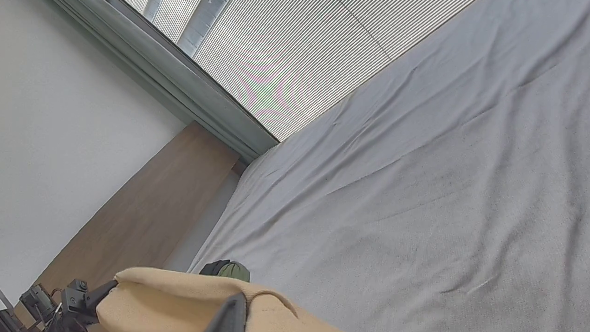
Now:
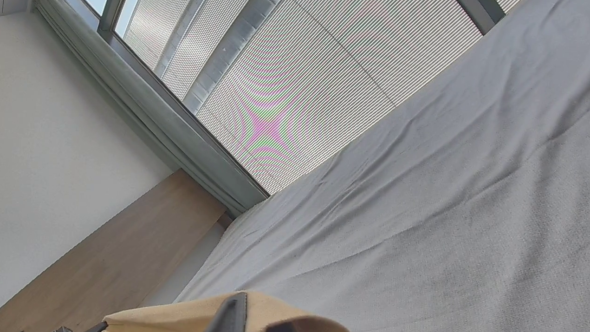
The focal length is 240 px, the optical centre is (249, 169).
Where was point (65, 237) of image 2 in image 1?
[94, 195]
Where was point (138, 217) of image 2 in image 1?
[161, 168]
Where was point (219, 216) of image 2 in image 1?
[234, 164]
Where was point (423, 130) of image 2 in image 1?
[424, 77]
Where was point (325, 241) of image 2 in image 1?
[350, 165]
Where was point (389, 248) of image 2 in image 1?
[406, 161]
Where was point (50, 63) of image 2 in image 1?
[48, 30]
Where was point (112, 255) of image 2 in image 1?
[142, 205]
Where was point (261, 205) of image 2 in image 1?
[275, 149]
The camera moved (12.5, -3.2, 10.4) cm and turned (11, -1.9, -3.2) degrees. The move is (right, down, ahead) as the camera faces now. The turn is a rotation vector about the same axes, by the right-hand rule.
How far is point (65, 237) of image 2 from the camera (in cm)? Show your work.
Match in image 1: (94, 195)
Lens distortion: too large to triangulate
Depth ≈ 92.9 cm
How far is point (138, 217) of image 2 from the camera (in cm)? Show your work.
Match in image 1: (161, 168)
Lens distortion: too large to triangulate
Depth ≈ 114.8 cm
